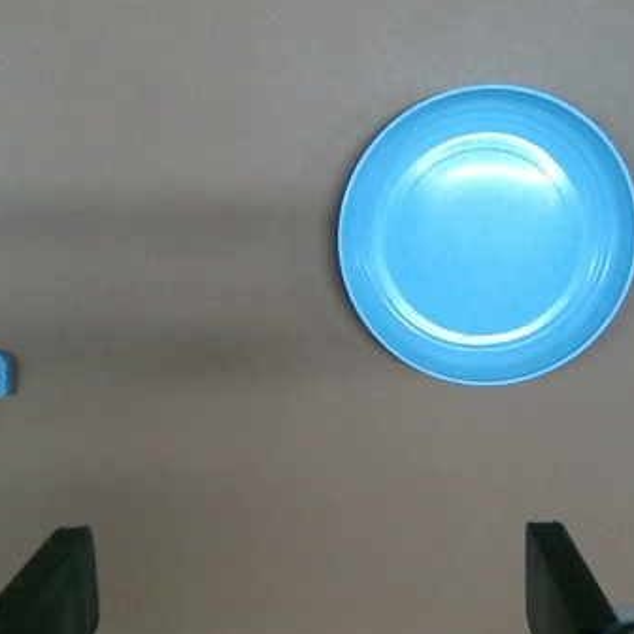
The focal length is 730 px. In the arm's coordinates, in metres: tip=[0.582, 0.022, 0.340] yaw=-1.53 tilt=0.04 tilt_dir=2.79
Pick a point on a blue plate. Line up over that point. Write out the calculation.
Blue plate: at (493, 217)
Going straight down, the gripper lands at: (347, 284)
Error right in the picture: about 0.098 m
Error up in the picture: about 0.041 m
Picture right, in the arm's axes = (cos(yaw), sin(yaw)) = (cos(-1.53), sin(-1.53)) = (0.041, -0.999)
Picture up, in the arm's axes = (-sin(yaw), cos(yaw)) = (0.999, 0.041)
Move = error right * picture right + error up * picture up = 0.098 * (0.041, -0.999) + 0.041 * (0.999, 0.041) = (0.045, -0.096) m
New position = tip + move = (0.582, 0.022) + (0.045, -0.096) = (0.627, -0.074) m
Distance to move = sqrt(0.045^2 + (-0.096)^2) = 0.106 m
Already lined up (within 0.02 m)? 0.106 >= 0.02, so no
